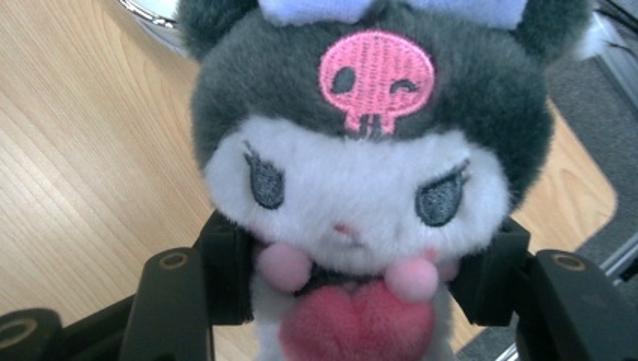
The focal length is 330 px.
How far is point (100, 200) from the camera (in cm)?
27.3
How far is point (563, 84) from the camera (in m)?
0.930
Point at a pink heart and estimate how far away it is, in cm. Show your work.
Position in the image: (357, 325)
Endpoints: (285, 321), (432, 321)
Span in the image = 432 - 285 = 147 px
Actual span: about 3.0 cm
Distance = focal length * actual span / span in the image = 330 * 3.0 / 147 = 6.7 cm
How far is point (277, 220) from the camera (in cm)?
6.6
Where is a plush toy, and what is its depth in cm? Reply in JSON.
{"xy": [373, 119], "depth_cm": 5.7}
